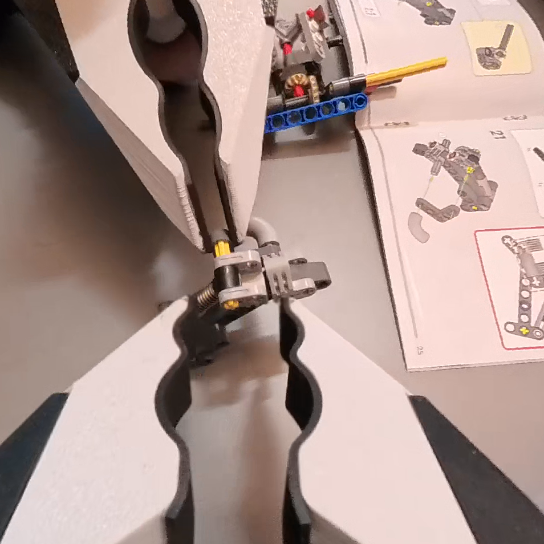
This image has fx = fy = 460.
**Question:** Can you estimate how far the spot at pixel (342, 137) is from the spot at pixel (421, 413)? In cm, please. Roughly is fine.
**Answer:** 19

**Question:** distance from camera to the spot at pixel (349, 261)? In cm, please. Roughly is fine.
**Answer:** 22

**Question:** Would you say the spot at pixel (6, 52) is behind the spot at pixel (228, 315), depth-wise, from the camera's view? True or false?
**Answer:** True.

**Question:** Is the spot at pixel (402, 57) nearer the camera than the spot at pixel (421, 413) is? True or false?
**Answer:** False.

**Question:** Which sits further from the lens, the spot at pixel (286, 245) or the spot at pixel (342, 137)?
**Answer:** spot at pixel (342, 137)

